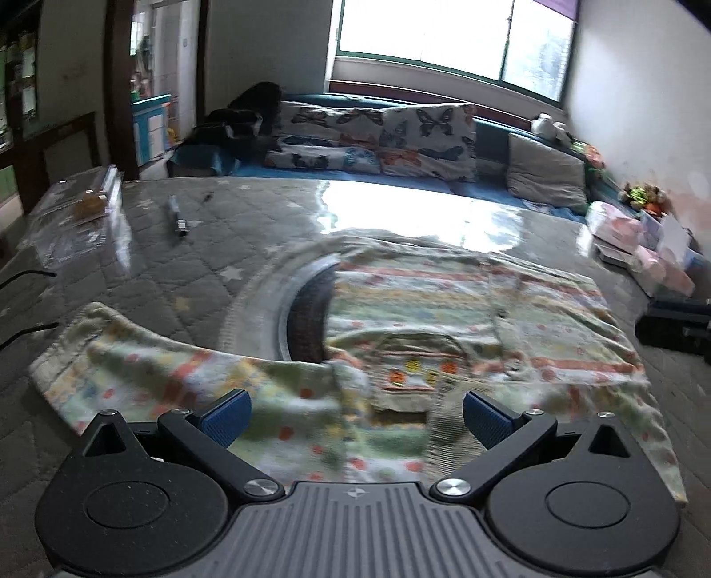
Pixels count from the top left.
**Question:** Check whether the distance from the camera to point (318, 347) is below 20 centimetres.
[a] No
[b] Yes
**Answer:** a

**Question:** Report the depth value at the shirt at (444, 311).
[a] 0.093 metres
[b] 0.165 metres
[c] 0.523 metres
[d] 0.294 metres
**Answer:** d

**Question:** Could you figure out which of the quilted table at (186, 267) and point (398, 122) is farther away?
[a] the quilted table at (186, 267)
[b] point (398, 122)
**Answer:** b

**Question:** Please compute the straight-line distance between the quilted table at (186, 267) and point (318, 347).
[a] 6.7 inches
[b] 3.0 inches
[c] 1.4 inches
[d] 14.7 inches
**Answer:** a

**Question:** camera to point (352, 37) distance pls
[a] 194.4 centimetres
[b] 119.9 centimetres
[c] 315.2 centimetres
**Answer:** a

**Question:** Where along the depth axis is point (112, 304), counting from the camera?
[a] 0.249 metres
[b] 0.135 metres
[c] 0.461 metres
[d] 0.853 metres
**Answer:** a

